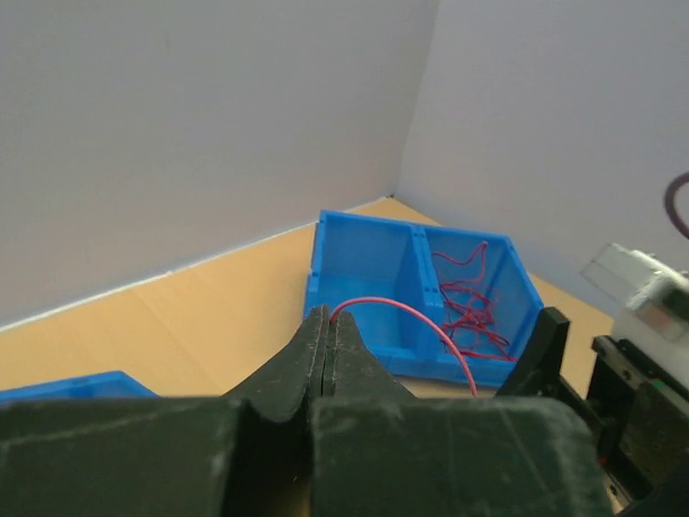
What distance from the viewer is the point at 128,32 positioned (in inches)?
19.13

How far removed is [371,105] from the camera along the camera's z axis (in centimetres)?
83.4

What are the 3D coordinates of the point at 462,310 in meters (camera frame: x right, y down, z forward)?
(0.188, 0.084, 0.699)

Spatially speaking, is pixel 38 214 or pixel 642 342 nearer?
pixel 642 342

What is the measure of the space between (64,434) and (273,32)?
670 mm

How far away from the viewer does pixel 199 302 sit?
63.4 cm

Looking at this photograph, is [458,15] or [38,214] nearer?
[38,214]

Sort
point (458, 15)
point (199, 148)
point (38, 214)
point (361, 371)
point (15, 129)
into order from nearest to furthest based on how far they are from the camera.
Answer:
point (361, 371) < point (15, 129) < point (38, 214) < point (199, 148) < point (458, 15)

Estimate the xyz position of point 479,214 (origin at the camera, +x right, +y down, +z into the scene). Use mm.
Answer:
(280, -92, 910)

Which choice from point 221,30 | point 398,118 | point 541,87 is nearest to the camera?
point 221,30

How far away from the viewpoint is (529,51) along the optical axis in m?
0.75

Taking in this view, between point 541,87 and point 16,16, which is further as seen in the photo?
point 541,87

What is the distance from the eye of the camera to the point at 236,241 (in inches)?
29.85

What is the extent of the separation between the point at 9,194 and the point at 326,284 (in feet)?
1.38

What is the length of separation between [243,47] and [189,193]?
0.706ft

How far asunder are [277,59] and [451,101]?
1.284ft

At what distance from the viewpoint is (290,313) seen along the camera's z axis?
25.37 inches

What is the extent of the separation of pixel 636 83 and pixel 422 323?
0.51 metres

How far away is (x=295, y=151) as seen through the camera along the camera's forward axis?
2.472 feet

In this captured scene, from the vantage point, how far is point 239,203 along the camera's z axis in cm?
72.5

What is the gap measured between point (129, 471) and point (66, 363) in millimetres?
584

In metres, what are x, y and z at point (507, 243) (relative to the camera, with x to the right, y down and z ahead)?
(0.254, -0.024, 0.683)

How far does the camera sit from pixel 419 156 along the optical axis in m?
0.97
